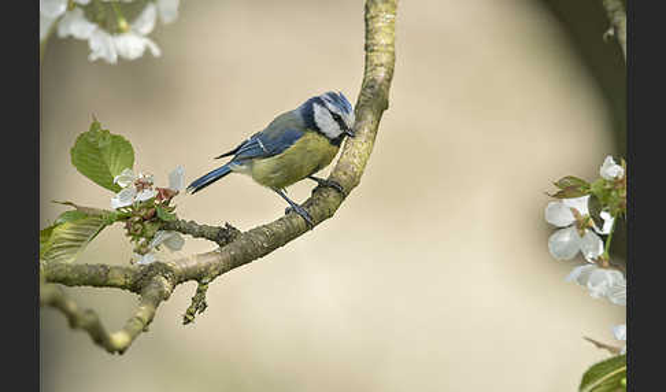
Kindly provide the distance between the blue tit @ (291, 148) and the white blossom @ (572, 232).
Just about 11.5 in.
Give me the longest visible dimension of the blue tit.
Best guess, 5.0 in.
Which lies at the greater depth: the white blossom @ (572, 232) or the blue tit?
That's the blue tit.
